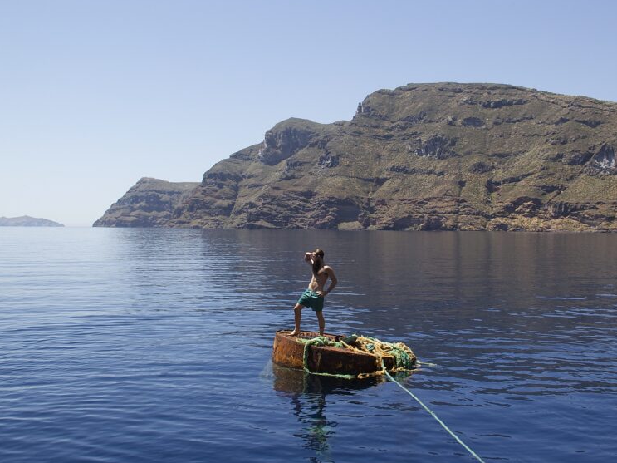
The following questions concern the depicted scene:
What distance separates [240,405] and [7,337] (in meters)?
14.4

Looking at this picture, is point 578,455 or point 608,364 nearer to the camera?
point 578,455

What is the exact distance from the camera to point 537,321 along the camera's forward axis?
27275 millimetres

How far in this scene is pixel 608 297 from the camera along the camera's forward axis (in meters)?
34.7

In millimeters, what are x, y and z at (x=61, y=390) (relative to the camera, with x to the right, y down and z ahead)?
(-7269, 4692, 16063)

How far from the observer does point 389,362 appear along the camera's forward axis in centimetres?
1755

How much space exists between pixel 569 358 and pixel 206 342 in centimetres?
1444

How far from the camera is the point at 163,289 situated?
135 feet

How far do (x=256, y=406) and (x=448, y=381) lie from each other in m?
6.30

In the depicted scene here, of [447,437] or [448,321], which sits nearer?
[447,437]

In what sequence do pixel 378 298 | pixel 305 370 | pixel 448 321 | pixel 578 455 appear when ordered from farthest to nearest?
pixel 378 298 > pixel 448 321 > pixel 305 370 > pixel 578 455

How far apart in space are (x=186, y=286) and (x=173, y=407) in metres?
29.3

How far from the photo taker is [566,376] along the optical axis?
17305mm

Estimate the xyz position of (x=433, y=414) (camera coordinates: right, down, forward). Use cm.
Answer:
(324, 473, 1377)

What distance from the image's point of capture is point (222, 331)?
2545 centimetres

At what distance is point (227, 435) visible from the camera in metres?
12.6

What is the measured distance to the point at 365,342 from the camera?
60.6 feet

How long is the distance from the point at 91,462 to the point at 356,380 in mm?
8481

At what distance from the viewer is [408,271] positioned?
175ft

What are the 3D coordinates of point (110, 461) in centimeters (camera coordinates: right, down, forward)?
(-407, 475, 1117)

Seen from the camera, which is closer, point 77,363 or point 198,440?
point 198,440

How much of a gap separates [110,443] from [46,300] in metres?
26.0

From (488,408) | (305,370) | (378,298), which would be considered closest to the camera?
(488,408)
